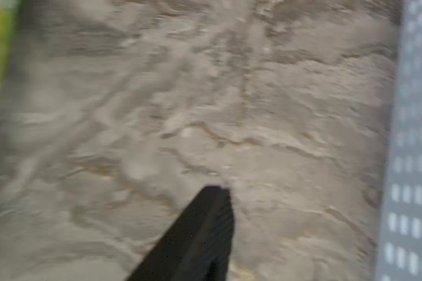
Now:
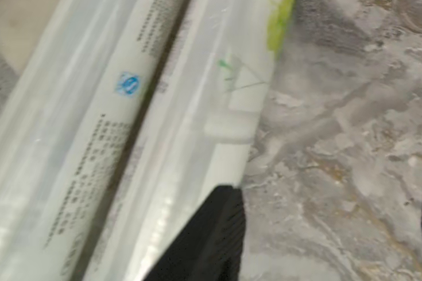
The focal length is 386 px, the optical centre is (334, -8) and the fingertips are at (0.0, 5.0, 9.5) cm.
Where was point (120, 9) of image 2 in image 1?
out of view
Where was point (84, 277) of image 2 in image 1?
out of view
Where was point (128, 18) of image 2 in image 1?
out of view
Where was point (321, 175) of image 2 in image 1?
[87, 176]
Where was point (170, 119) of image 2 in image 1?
out of view
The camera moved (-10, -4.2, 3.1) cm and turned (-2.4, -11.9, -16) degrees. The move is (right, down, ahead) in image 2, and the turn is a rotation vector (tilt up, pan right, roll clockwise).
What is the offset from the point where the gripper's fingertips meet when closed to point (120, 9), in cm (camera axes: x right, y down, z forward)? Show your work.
Same point in image 1: out of view, so can't triangulate
Depth ≈ 16.7 cm
Right of the camera = (x − centre x) × depth ÷ focal length = (120 − 334) × 16.7 ÷ 386 = -9.3 cm
Down from the camera = (y − centre y) × depth ÷ focal length = (9 − (-8)) × 16.7 ÷ 386 = 0.7 cm
From the fingertips = (right, down, depth) − fingertips = (-9.3, 0.7, 16.7) − (0.0, 5.0, 9.5) = (-9.3, -4.3, 7.2) cm
Between the fingers? no
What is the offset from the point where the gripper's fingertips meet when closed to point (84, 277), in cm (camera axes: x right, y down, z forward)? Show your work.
Same point in image 1: out of view, so can't triangulate
Depth ≈ 15.7 cm
Right of the camera ≈ -10.2 cm
Down from the camera ≈ 10.9 cm
From the fingertips = (right, down, depth) − fingertips = (-10.2, 10.9, 15.7) − (0.0, 5.0, 9.5) = (-10.2, 5.9, 6.2) cm
Between the fingers? no
